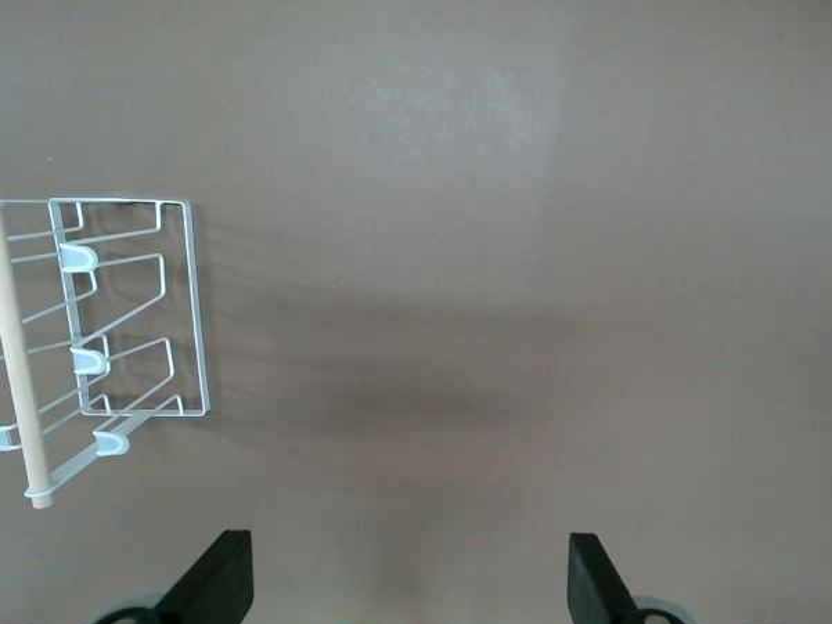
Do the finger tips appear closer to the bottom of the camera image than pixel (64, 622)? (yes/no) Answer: no
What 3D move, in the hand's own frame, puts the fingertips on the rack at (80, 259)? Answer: 26.0 cm to the left, 10.0 cm up, 23.6 cm forward
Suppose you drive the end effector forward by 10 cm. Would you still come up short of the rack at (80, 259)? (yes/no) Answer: yes
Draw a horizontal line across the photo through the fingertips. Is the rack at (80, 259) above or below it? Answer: above
